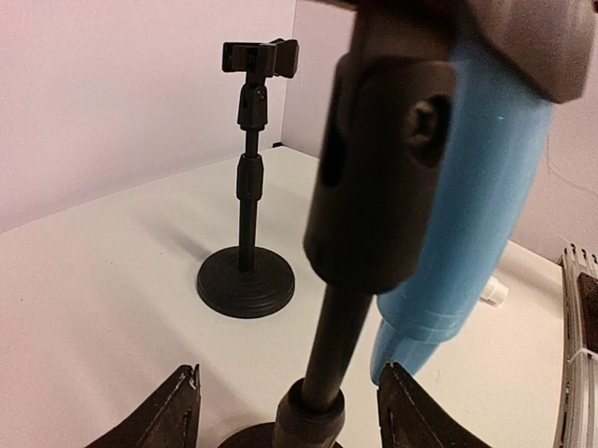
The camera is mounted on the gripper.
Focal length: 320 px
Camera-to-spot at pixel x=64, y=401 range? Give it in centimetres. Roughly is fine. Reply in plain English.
As far as I can tell, the spot at pixel x=64, y=401 is 19 cm from the camera.
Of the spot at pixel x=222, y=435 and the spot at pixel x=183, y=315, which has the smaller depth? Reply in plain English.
Looking at the spot at pixel x=222, y=435 and the spot at pixel x=183, y=315, the camera sits closer to the spot at pixel x=222, y=435.
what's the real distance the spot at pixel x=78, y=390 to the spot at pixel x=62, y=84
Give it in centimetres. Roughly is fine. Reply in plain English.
The segment joining the spot at pixel x=78, y=390 and the spot at pixel x=62, y=84 has a length of 44 cm.
